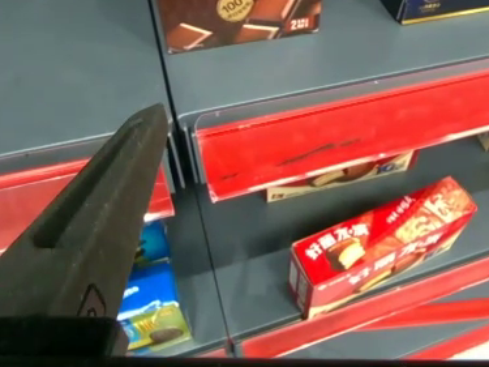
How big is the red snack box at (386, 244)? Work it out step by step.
Physical span: about 24.1 cm
Opposite edges: (291, 285), (477, 206)
Span in pixels = sqrt((477 - 291)^2 + (285 - 206)^2) = 202 px
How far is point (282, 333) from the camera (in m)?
0.518
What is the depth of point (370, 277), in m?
0.495
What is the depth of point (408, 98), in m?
0.223
